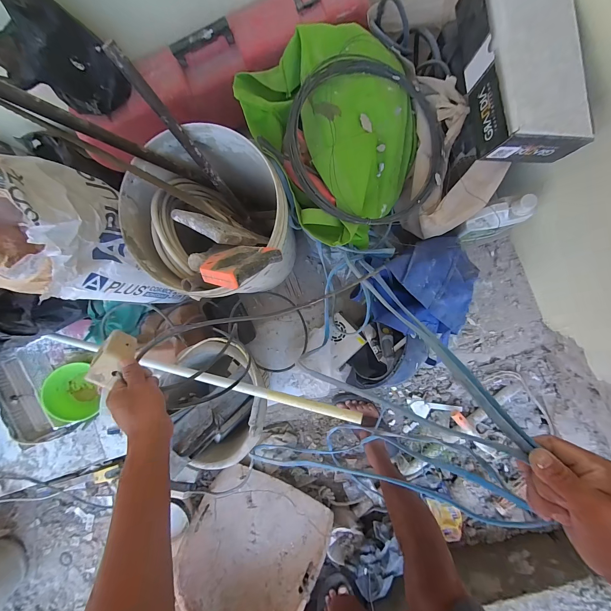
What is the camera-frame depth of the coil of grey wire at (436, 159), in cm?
56.1
